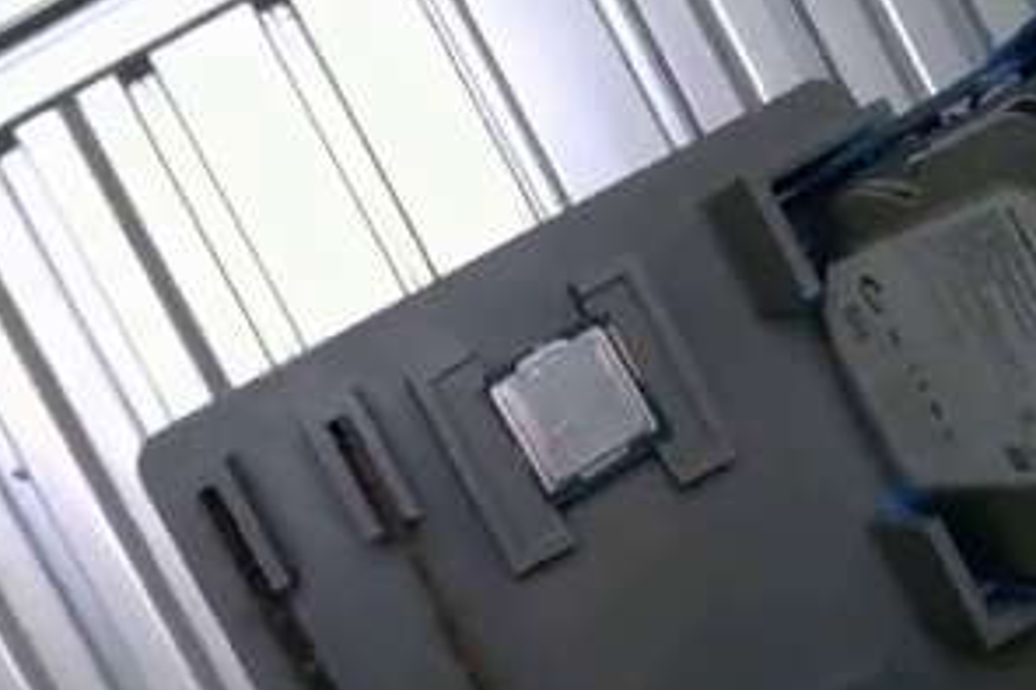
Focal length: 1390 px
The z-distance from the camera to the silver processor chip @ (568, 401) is 34.3 centimeters.
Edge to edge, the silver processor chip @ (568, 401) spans 3.4 centimeters.
